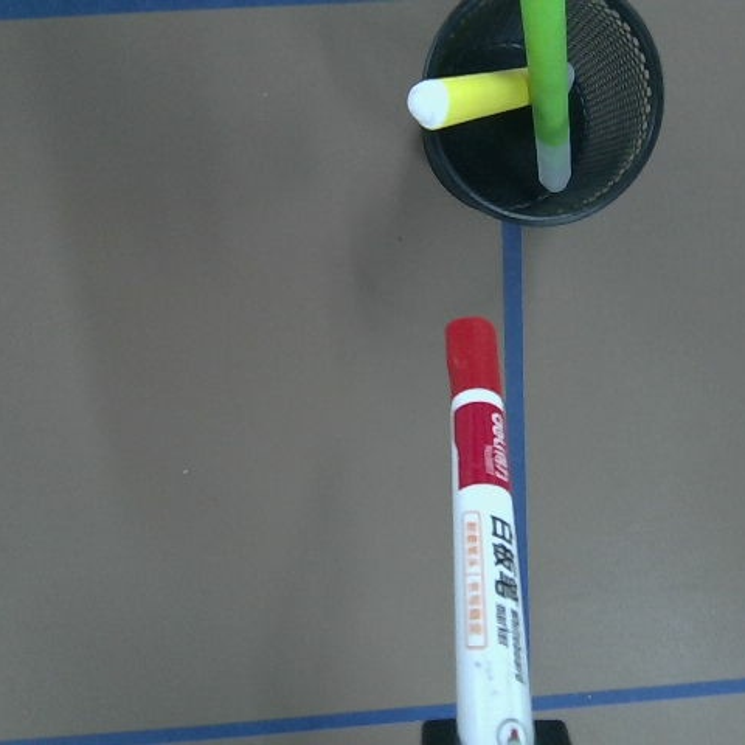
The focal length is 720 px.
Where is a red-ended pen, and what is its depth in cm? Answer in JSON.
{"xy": [491, 651], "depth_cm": 15.3}
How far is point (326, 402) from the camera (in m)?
0.382
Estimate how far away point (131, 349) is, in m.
0.371
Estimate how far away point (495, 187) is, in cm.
35.0
